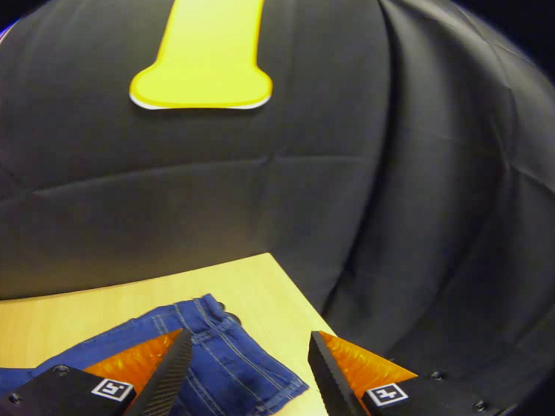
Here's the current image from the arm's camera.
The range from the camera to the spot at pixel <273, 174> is 0.280 metres.
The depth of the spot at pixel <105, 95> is 0.139 metres.
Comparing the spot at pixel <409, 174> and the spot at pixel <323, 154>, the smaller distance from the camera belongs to the spot at pixel <323, 154>.
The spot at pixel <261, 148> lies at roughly 0.252 metres from the camera.
